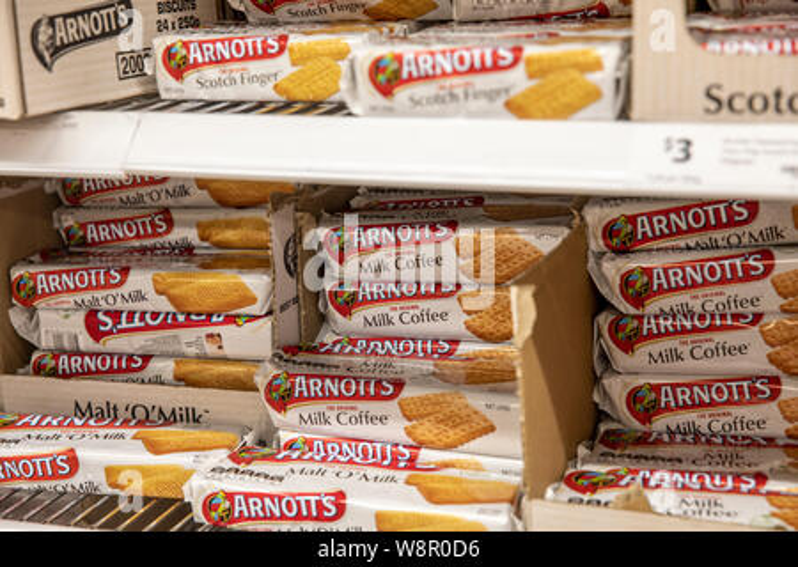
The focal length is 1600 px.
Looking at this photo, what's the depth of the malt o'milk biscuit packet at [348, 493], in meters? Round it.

Its depth is about 0.99 meters.

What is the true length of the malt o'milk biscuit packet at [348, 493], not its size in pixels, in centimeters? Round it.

It's 20 centimeters long.

